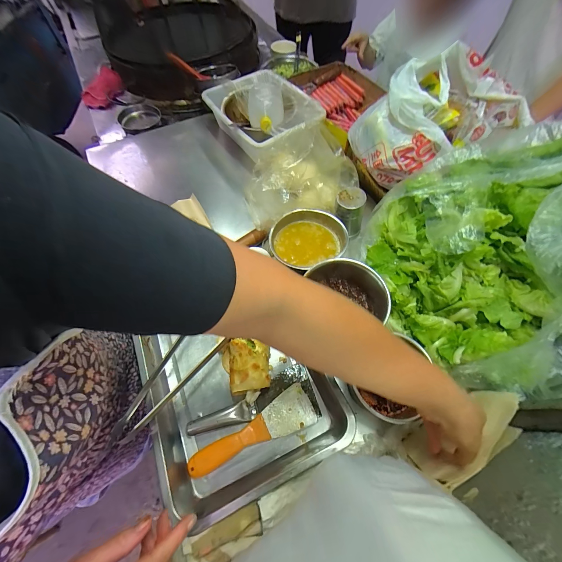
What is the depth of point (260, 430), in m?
0.399
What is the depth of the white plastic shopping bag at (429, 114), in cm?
52.7
